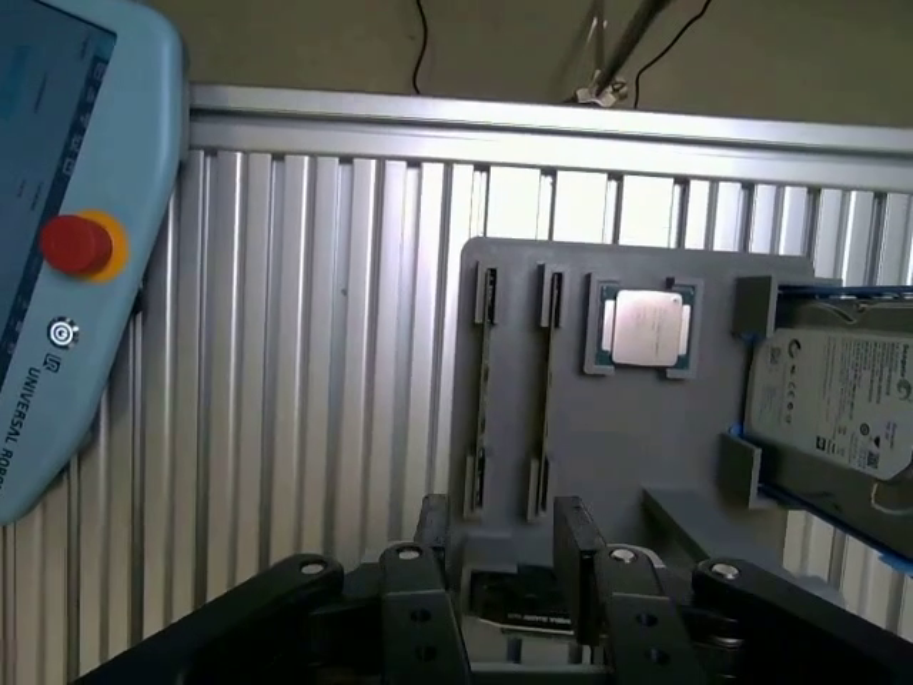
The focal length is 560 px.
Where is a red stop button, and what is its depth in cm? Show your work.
Position in the image: (74, 243)
Edges: (76, 216), (76, 274)
Size in the image = 274 - 216 = 58 px
Actual size ≈ 2.8 cm
Depth = focal length × actual size / size in the image = 560 × 2.8 / 58 = 27.0 cm
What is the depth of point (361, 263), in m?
0.334
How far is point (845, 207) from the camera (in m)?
0.335
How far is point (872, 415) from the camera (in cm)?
23.3
